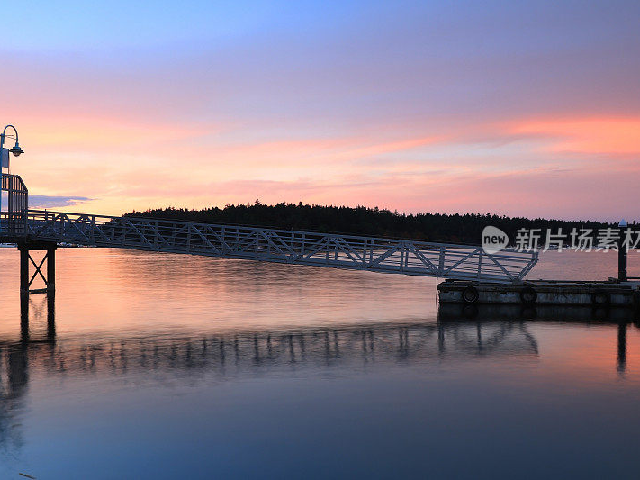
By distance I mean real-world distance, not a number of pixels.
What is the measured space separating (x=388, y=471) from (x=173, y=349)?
10.4 metres

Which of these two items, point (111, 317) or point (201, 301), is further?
point (201, 301)

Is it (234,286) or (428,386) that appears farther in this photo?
(234,286)

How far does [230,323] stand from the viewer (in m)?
23.6

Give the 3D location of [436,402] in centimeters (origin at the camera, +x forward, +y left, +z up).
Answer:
(1242, -232, -323)

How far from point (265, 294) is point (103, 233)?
9.45m

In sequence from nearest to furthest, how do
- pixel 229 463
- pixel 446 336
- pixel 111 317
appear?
pixel 229 463 → pixel 446 336 → pixel 111 317

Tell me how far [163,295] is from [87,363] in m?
18.6

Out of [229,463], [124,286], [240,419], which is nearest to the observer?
[229,463]

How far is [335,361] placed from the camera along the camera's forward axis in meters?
16.4

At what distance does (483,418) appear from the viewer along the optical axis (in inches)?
447

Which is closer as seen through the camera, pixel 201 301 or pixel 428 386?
pixel 428 386

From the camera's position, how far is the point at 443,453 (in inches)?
377

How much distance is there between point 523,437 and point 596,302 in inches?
821

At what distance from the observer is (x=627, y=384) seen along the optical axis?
14.1m

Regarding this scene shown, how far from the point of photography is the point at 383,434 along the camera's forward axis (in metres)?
10.4

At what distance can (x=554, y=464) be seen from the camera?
360 inches

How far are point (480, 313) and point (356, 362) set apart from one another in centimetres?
1197

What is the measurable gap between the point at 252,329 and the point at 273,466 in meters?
13.2

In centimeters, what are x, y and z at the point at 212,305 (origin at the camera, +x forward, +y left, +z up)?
(2951, 507, -311)

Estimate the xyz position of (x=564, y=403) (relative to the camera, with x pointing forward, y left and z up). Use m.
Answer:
(12.44, -4.89, -3.26)

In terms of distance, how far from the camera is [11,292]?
3594 centimetres

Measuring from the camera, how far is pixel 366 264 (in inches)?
1135
